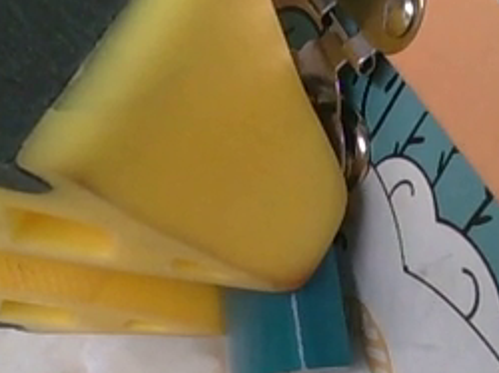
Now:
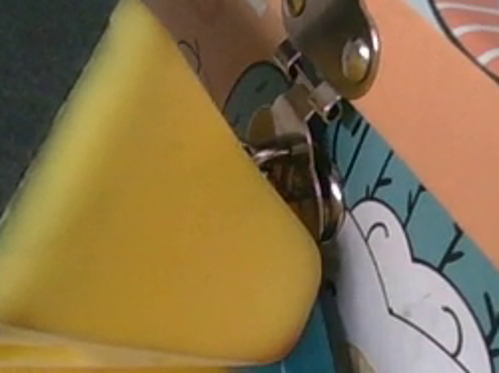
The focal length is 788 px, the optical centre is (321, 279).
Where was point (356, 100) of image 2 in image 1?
moved
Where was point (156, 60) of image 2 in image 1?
moved
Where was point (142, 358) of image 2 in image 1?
moved
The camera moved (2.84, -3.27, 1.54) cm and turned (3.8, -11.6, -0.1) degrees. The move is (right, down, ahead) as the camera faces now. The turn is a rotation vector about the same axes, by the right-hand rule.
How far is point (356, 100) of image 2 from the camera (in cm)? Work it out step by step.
In image 1: it moved, so can't triangulate
Depth: about 8.8 cm
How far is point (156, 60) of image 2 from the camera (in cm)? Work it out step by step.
In image 1: it moved, so can't triangulate
Depth: about 7.6 cm
